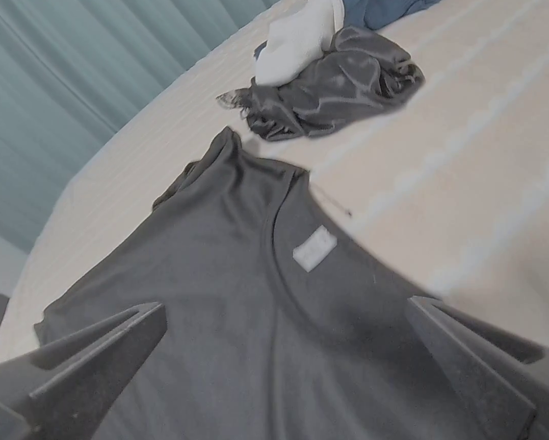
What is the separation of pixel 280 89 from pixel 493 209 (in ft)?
0.905

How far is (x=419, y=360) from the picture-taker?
0.131 meters

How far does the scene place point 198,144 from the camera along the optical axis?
0.459m

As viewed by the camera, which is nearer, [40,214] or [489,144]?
[489,144]

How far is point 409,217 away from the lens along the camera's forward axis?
0.182m

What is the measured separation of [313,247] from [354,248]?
3.3 cm

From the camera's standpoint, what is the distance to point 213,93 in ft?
1.993

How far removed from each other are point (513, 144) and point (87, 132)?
193.2 cm

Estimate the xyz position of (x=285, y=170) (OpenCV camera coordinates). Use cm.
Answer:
(1.1, -5.0, 26.7)

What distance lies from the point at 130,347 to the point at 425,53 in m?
0.377

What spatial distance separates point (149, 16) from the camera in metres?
1.068

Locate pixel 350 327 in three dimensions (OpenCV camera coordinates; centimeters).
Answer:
(4.9, 7.0, 16.6)

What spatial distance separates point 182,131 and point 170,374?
487mm

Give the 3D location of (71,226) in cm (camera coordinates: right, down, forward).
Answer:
(-62.9, 4.2, 70.7)

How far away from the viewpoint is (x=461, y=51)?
0.221m

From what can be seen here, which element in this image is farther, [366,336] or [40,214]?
[40,214]

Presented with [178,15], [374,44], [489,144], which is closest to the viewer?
[489,144]

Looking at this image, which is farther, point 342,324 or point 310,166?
point 310,166

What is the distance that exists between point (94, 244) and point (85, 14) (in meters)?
1.359

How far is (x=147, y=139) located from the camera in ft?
2.332

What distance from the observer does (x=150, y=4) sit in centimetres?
102.5

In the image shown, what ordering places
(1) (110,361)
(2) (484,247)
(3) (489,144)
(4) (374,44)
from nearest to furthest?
1. (1) (110,361)
2. (2) (484,247)
3. (3) (489,144)
4. (4) (374,44)

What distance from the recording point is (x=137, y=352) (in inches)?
3.08
